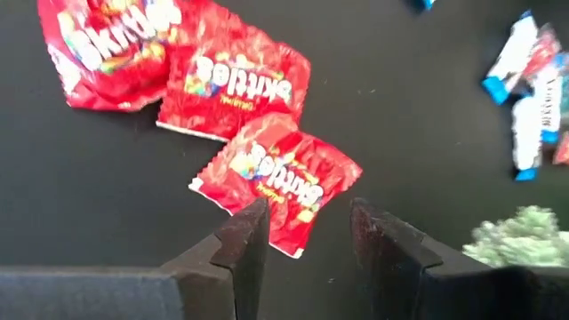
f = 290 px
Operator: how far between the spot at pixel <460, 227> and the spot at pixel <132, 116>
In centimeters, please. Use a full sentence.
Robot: The straight-line distance between the spot at pixel <460, 227> and the spot at pixel <132, 116> is 27.9 centimetres.
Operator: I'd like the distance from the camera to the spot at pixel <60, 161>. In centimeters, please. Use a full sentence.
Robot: Seen from the camera, the spot at pixel <60, 161> lies at a depth of 13.7 centimetres.
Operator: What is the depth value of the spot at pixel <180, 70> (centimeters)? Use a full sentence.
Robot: The distance between the camera and the spot at pixel <180, 70> comes out to 14.5 centimetres.
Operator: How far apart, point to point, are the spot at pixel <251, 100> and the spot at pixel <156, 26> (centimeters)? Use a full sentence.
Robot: Between the spot at pixel <251, 100> and the spot at pixel <156, 26>, the distance is 5.8 centimetres.
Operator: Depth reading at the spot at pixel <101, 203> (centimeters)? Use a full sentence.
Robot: Looking through the camera, the spot at pixel <101, 203> is about 14.4 centimetres away.
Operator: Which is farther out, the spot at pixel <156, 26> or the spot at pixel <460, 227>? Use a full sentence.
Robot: Of the spot at pixel <156, 26> and the spot at pixel <460, 227>, the one farther from the camera is the spot at pixel <460, 227>.
